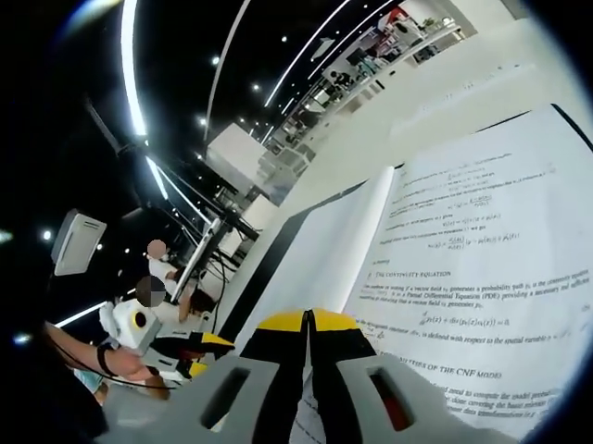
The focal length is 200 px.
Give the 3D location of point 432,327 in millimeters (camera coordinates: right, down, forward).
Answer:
(56, 45, 64)

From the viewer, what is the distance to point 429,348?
0.058 meters

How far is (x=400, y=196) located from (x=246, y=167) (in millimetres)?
4415

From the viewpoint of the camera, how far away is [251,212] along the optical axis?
1.944 meters

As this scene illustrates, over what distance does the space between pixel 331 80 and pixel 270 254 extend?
18.441 feet

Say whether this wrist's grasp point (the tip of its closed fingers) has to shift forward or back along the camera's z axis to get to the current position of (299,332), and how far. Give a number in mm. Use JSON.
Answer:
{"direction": "back", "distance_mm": 46}

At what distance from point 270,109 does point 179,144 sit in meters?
2.565

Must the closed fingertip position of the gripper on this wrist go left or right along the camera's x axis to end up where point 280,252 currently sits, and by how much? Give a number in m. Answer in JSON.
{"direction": "left", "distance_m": 0.044}

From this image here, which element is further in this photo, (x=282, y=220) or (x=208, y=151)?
(x=208, y=151)

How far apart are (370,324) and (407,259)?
0.140ft

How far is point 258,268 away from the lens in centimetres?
37.2

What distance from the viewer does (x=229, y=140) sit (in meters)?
4.198

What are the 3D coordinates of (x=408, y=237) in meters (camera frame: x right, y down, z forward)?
(0.066, 0.007, 0.112)

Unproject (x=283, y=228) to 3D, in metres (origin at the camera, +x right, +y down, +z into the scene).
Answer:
(-0.044, 0.006, 0.413)

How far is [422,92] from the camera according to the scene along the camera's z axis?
0.272m

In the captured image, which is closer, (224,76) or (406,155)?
(406,155)

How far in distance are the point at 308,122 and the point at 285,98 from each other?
1033 mm

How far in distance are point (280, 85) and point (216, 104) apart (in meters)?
1.887

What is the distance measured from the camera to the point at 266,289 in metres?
0.265

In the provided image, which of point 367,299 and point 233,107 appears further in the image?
point 233,107

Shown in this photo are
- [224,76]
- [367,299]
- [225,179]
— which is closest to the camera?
[367,299]

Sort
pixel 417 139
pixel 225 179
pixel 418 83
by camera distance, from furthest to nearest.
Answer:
pixel 225 179 → pixel 418 83 → pixel 417 139

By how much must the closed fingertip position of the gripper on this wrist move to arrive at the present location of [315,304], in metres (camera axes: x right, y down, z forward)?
(0.006, 0.002, 0.024)

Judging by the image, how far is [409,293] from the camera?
0.087 meters

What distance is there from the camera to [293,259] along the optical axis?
0.847ft

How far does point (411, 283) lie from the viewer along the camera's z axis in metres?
0.089

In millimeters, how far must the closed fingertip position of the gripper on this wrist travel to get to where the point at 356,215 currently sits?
110
